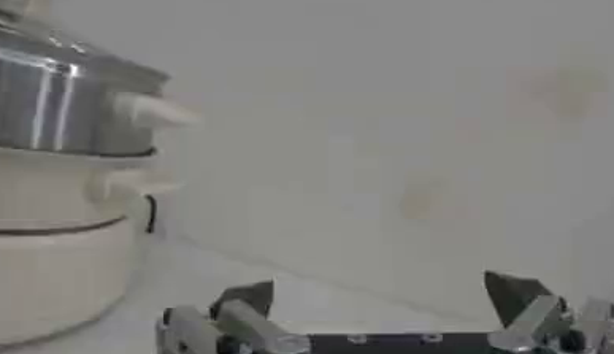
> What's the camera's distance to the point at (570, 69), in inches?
24.4
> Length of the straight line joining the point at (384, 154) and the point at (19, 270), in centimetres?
44.0
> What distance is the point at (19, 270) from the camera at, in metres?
0.383
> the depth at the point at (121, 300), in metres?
0.524
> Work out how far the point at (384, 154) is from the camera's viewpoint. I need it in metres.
0.685
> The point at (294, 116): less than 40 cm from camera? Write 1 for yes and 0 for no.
0
